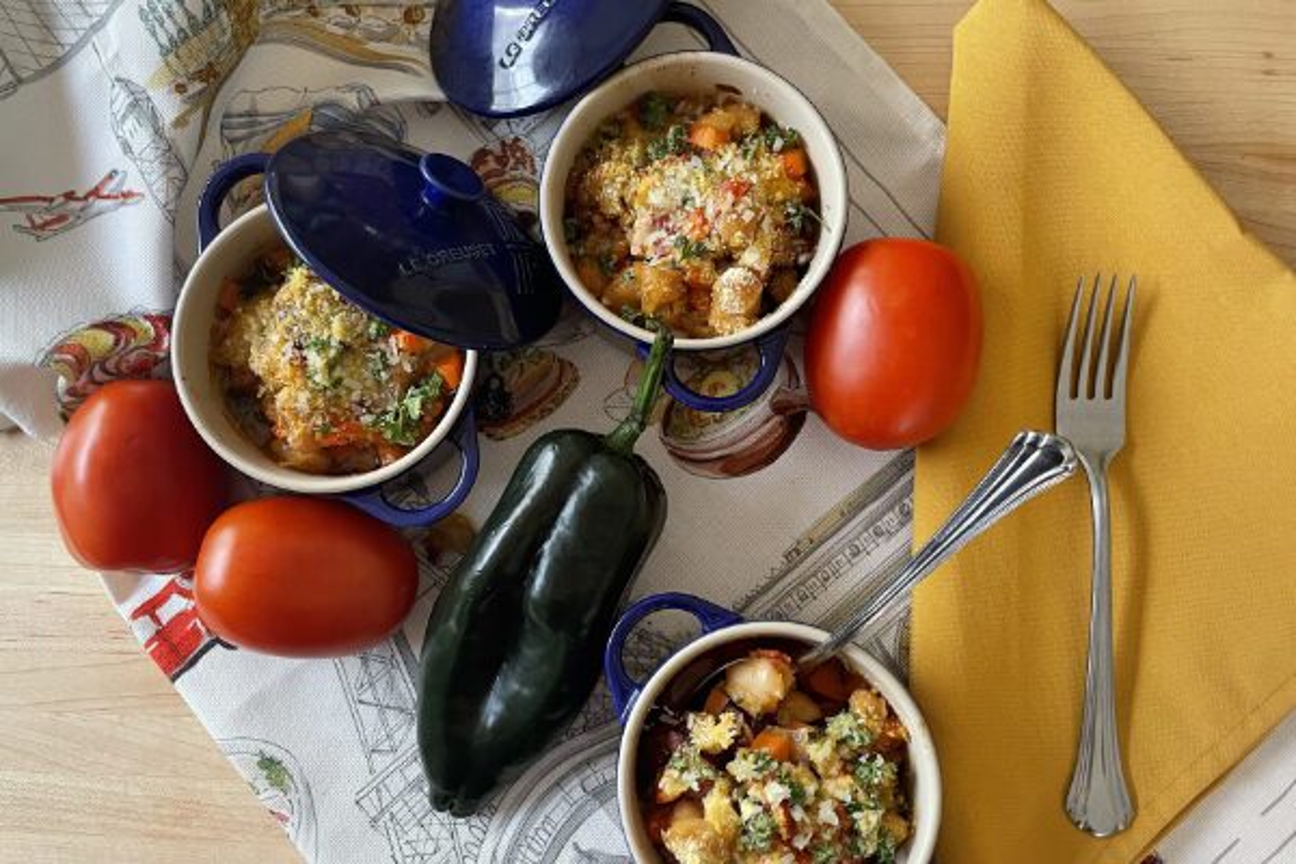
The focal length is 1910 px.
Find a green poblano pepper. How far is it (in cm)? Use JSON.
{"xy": [536, 603], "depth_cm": 62.7}
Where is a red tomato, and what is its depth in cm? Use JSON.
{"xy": [303, 577], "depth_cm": 62.4}
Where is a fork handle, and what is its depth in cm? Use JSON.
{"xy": [1098, 718], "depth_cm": 62.2}
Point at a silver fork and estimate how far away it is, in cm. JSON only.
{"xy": [1094, 452], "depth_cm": 63.3}
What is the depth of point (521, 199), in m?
0.667
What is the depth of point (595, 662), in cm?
63.5
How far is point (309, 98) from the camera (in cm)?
65.9
